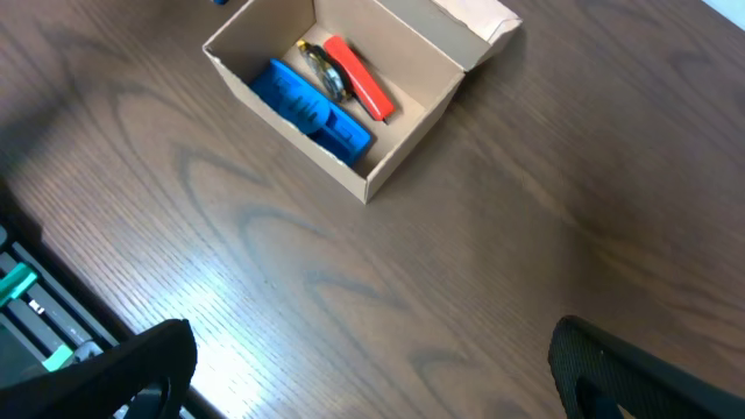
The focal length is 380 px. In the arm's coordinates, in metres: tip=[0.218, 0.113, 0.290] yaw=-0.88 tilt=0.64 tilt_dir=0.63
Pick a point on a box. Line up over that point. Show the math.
Box: pixel (420, 41)
Where the gripper would land: (357, 302)
Gap right in the image ≈ 0.053 m
Gap up in the image ≈ 0.232 m
Image right, in the arm's axes = (cos(yaw), sin(yaw)) = (cos(-0.88), sin(-0.88)) = (0.637, -0.771)
Image up, in the arm's axes = (-sin(yaw), cos(yaw)) = (0.771, 0.637)
Move = gap right × image right + gap up × image up = 0.053 × (0.637, -0.771) + 0.232 × (0.771, 0.637) = (0.213, 0.107) m
Goal = tip + move = (0.218, 0.113) + (0.213, 0.107) = (0.431, 0.220) m
Length of the move = √(0.213² + 0.107²) = 0.238 m
Lined up before moving (within 0.02 m)? 0.238 ≥ 0.02, so no
